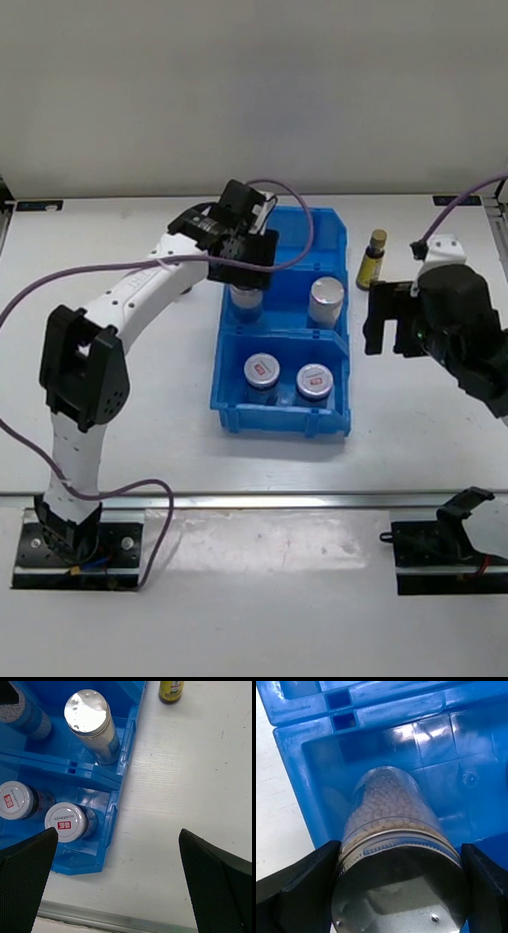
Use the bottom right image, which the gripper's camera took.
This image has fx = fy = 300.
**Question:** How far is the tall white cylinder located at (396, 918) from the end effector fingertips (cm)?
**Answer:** My estimate: 4.5cm.

